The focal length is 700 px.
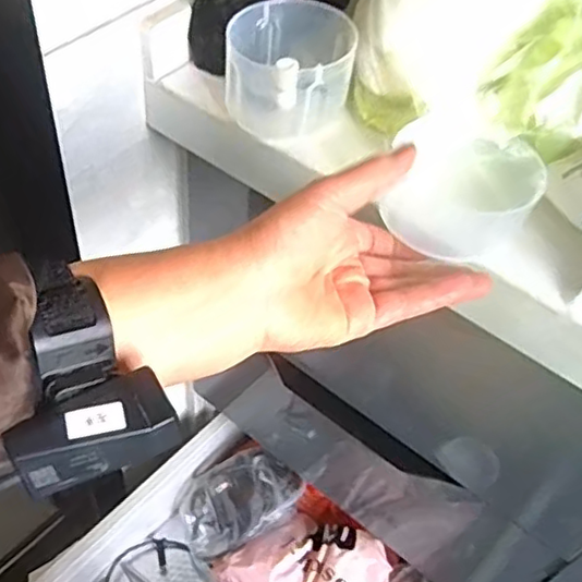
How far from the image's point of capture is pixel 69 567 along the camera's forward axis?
0.774m

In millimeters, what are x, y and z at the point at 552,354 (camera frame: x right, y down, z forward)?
(155, 42, 456)

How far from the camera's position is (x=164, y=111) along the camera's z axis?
22.83 inches

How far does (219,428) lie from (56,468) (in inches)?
25.87

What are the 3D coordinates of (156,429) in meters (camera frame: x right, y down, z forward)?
(-0.056, 0.058, 0.279)

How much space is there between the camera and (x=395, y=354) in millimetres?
1079

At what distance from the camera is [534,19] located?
19.25 inches

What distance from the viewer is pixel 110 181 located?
0.593m

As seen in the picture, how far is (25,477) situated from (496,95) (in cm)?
37.2

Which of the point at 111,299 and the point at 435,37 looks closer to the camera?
the point at 111,299

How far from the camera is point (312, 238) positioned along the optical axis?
35.9cm

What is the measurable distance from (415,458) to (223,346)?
15.16 inches

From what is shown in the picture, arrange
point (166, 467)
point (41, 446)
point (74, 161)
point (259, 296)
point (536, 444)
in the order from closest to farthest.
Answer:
point (41, 446) < point (259, 296) < point (74, 161) < point (166, 467) < point (536, 444)

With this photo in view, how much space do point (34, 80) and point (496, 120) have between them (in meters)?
0.308

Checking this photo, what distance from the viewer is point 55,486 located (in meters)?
0.275

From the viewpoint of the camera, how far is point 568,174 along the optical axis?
458 millimetres

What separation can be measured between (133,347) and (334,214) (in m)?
0.125

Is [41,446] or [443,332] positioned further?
[443,332]

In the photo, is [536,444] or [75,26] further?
[536,444]

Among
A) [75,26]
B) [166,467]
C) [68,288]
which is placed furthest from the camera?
[166,467]

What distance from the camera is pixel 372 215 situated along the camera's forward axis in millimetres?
473

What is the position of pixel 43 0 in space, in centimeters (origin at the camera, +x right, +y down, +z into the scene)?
(-15.7, -17.9, 44.5)

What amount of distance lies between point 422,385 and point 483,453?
5.05 inches
